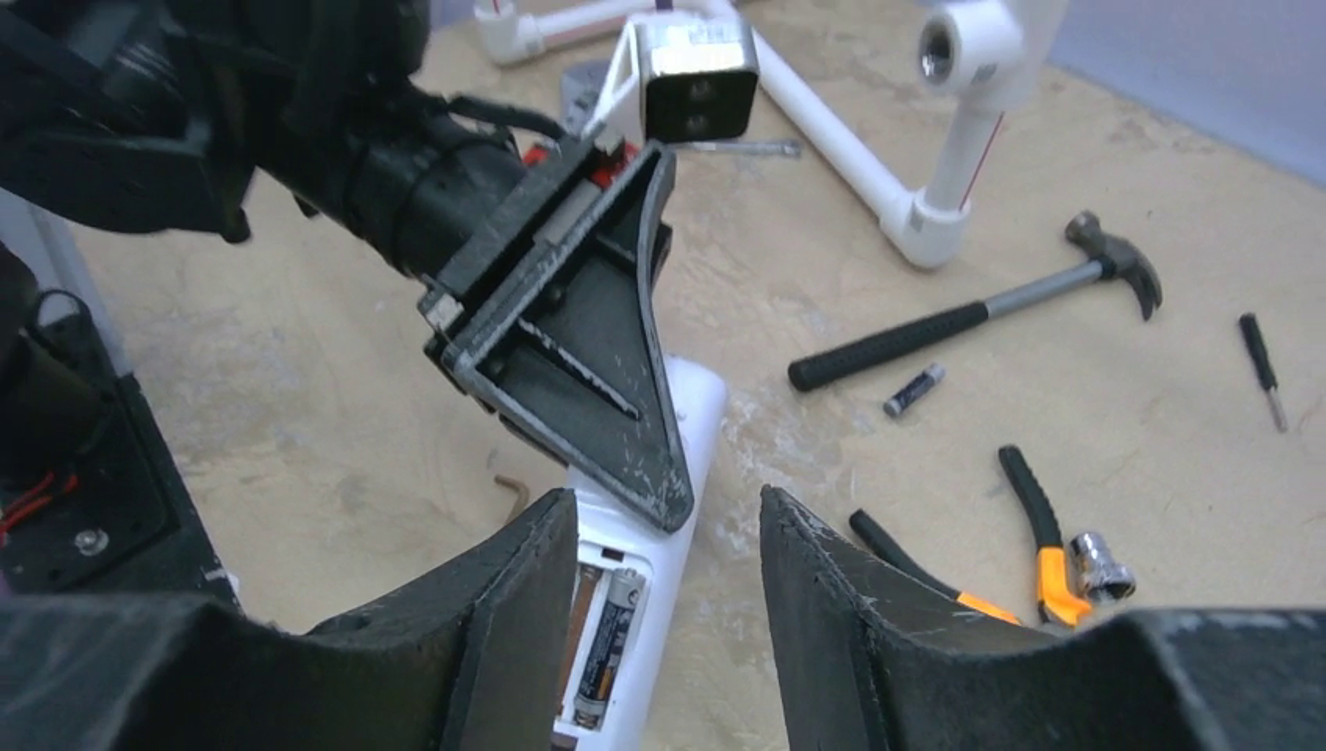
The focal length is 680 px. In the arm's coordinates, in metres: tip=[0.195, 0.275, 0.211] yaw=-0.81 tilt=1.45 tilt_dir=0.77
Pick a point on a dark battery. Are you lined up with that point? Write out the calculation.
Dark battery: at (627, 582)
Going straight down, the gripper lands at: (694, 699)
Error right in the image ≈ -0.016 m
Error up in the image ≈ 0.008 m
Image right, in the arm's axes = (cos(yaw), sin(yaw)) = (cos(-0.81), sin(-0.81)) = (0.689, -0.724)
Image up, in the arm's axes = (-sin(yaw), cos(yaw)) = (0.724, 0.689)
Move = error right × image right + error up × image up = -0.016 × (0.689, -0.724) + 0.008 × (0.724, 0.689) = (-0.005, 0.017) m
New position = tip + move = (0.195, 0.275) + (-0.005, 0.017) = (0.190, 0.292) m
Length of the move = √((-0.005)² + 0.017²) = 0.018 m
Lined up (within 0.02 m)? 0.018 < 0.02, so yes
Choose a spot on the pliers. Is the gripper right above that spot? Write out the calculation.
Pliers: at (1060, 606)
Going straight down, the gripper lands at: (694, 699)
Error right in the image ≈ 0.168 m
Error up in the image ≈ 0.035 m
Image right, in the arm's axes = (cos(yaw), sin(yaw)) = (cos(-0.81), sin(-0.81)) = (0.689, -0.724)
Image up, in the arm's axes = (-sin(yaw), cos(yaw)) = (0.724, 0.689)
Move = error right × image right + error up × image up = 0.168 × (0.689, -0.724) + 0.035 × (0.724, 0.689) = (0.141, -0.098) m
New position = tip + move = (0.195, 0.275) + (0.141, -0.098) = (0.336, 0.177) m
Length of the move = √(0.141² + (-0.098)²) = 0.172 m
Lined up (within 0.02 m)? 0.172 ≥ 0.02, so no
